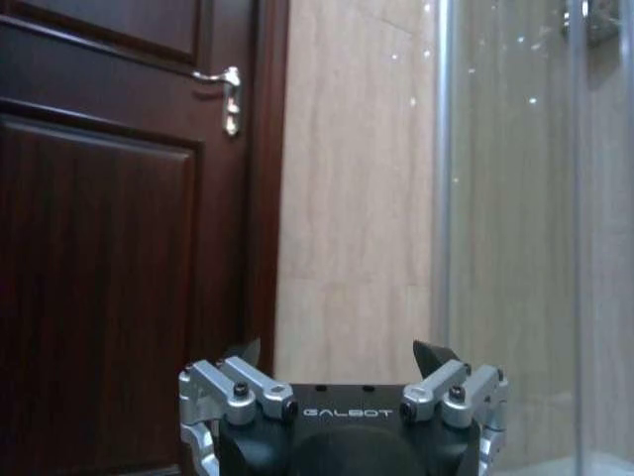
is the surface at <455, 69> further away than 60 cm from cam yes
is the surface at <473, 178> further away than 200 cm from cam no
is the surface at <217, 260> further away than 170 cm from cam no
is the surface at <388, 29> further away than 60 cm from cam yes
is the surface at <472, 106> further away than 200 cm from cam no
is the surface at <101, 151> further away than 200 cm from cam no
